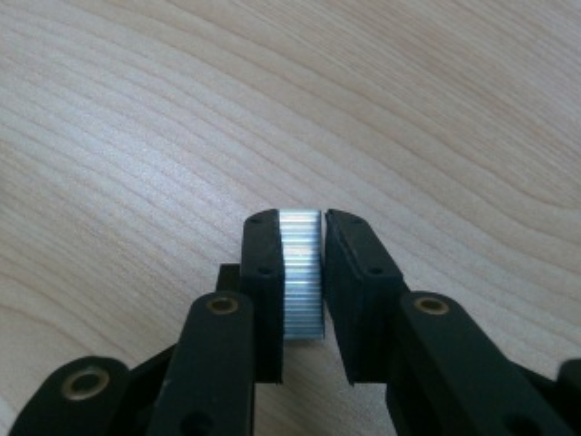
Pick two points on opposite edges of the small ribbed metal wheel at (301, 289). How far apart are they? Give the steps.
Actual size ≈ 3.1 cm
Edge pixels: (300, 209), (302, 338)
Apparent size = √((302 − 300)² + (338 − 209)²) = 129 px
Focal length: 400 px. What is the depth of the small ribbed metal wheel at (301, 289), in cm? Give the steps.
Depth = focal length × actual size ÷ apparent size = 400 × 3.1 ÷ 129 = 9.6 cm
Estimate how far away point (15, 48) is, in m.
0.135
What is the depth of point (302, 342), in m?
0.105
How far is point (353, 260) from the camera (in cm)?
7.8
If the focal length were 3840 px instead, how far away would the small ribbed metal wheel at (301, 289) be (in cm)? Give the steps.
Depth = focal length × actual size ÷ apparent size = 3840 × 3.1 ÷ 129 = 92.3 cm
